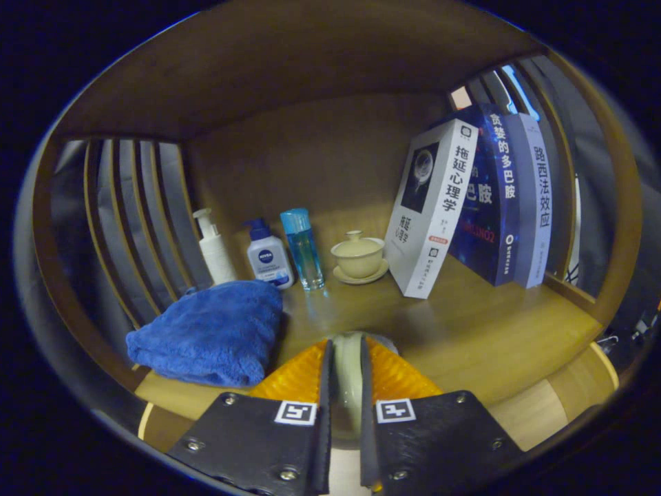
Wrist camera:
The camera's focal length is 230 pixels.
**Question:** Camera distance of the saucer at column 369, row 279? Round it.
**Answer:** 32 centimeters.

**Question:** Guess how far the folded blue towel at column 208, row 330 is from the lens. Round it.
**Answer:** 18 centimeters.

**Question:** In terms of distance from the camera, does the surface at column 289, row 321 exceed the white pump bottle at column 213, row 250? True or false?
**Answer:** False.

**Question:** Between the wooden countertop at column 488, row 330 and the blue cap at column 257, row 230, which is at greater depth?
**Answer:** The blue cap.

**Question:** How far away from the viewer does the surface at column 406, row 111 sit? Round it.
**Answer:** 34 centimeters.

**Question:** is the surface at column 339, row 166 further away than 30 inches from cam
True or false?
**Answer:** False.

